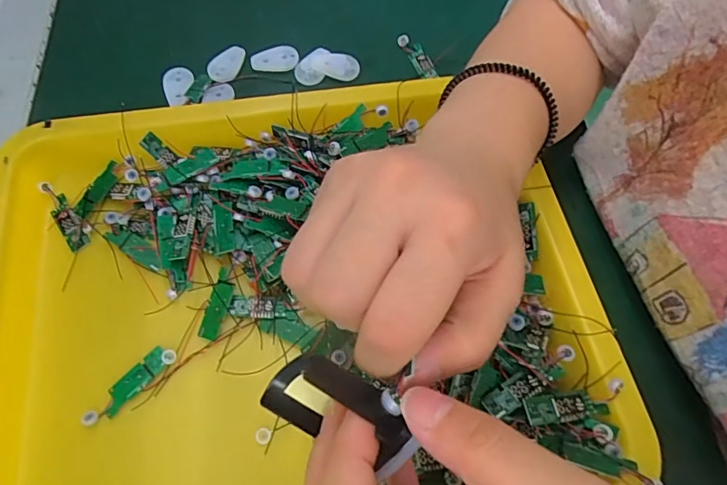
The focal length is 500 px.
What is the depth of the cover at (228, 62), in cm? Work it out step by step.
Endpoints: (207, 65), (243, 65)
Real size ≈ 2.7 cm
Size in the image = 243 − 207 = 36 px
Distance from the camera = focal length × real size ÷ size in the image = 500 × 2.7 ÷ 36 = 37.5 cm
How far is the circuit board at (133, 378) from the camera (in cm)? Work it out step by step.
Endpoints: (103, 411), (167, 355)
Real size ≈ 4.6 cm
Size in the image = √((167 − 103)² + (411 − 355)²) = 85 px
Distance from the camera = focal length × real size ÷ size in the image = 500 × 4.6 ÷ 85 = 27.1 cm
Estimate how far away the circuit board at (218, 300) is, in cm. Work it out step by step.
Endpoints: (227, 272), (204, 340)
Real size ≈ 4.1 cm
Size in the image = √((227 − 204)² + (340 − 272)²) = 72 px
Distance from the camera = focal length × real size ÷ size in the image = 500 × 4.1 ÷ 72 = 28.5 cm
